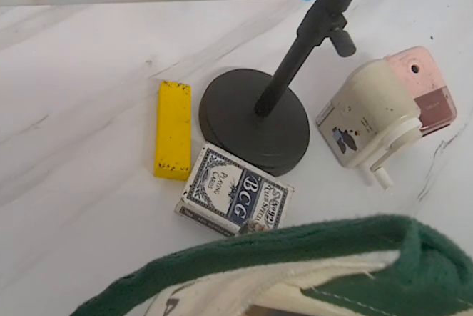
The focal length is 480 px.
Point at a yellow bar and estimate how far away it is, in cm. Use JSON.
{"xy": [174, 94], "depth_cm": 44.3}
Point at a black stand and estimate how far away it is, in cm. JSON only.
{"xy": [255, 120], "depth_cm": 45.1}
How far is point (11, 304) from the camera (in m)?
0.335
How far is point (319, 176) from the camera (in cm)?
46.4
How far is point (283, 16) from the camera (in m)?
0.559
